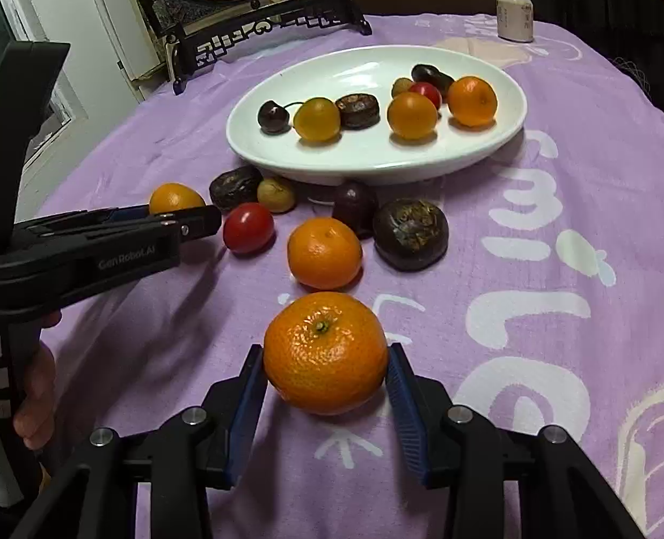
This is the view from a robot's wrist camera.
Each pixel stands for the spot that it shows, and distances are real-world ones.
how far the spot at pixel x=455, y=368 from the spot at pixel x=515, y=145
about 18.2 centimeters
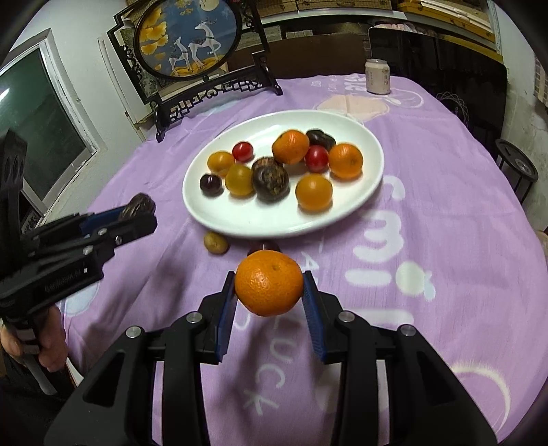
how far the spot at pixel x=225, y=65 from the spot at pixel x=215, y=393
about 142.6 centimeters
